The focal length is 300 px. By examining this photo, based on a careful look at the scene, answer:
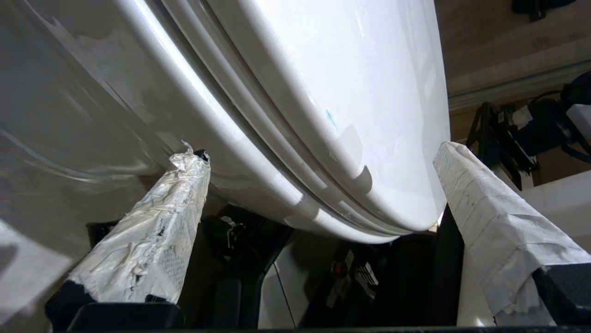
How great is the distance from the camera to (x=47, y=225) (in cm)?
41.5

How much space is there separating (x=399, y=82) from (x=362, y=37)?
0.181 feet

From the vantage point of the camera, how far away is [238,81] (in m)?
0.118

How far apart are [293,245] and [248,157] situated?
295 millimetres

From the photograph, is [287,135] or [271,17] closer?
[271,17]

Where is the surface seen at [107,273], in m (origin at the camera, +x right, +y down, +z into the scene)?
(-0.042, 0.023, 0.066)

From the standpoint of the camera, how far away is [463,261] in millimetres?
344

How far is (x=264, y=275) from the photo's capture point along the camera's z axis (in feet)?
1.192

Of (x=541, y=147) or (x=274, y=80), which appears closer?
(x=274, y=80)

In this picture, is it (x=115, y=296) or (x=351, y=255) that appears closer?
(x=115, y=296)

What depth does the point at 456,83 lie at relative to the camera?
1204 mm

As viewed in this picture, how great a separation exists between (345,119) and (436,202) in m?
0.162

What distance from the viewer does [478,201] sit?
93 millimetres

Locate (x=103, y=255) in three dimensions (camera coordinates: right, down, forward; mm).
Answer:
(-45, 20, 69)

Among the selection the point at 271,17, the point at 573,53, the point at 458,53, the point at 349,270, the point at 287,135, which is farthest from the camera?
the point at 458,53

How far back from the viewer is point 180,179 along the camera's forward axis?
0.319 feet

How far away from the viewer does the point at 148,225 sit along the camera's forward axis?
0.078 m

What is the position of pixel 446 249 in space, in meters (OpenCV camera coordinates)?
(0.189, 0.100, 0.371)

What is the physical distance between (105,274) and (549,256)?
102 mm

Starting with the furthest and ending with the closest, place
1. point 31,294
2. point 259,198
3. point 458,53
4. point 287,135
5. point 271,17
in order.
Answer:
point 458,53
point 31,294
point 259,198
point 287,135
point 271,17

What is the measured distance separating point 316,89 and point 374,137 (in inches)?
2.19

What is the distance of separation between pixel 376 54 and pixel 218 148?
109 millimetres

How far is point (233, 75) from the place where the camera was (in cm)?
11.7
